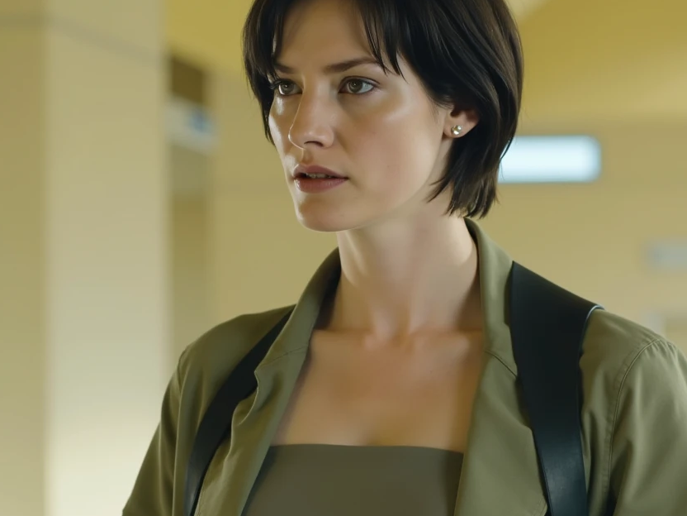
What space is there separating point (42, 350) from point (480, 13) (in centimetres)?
407

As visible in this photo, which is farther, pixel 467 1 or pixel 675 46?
pixel 675 46

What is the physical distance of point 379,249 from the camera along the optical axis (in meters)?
1.90

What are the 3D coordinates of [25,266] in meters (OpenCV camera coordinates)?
(-1.30, 0.04, 5.57)

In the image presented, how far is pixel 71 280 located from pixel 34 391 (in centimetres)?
50

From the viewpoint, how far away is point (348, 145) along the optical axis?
1772 mm

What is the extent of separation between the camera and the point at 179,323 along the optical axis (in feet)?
67.4

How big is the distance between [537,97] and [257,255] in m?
4.25

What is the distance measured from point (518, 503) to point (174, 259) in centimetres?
1909

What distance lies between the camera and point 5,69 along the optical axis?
5581mm

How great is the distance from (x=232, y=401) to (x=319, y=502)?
23cm

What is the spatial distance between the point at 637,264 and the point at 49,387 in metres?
14.8

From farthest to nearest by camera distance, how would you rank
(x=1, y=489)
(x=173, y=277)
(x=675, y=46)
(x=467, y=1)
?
1. (x=173, y=277)
2. (x=675, y=46)
3. (x=1, y=489)
4. (x=467, y=1)

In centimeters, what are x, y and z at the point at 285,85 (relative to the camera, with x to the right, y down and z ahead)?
(-8, -23, 186)

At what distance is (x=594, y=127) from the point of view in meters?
19.4

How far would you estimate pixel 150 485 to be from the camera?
202 cm

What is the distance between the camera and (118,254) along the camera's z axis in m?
6.11

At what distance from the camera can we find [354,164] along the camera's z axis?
1769 millimetres

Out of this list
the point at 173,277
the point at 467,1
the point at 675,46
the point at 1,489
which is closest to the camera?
the point at 467,1

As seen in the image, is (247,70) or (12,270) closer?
(247,70)

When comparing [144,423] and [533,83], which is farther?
[533,83]

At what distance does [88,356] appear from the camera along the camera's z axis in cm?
586

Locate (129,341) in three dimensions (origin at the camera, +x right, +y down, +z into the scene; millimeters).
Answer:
(-970, 379, 6181)
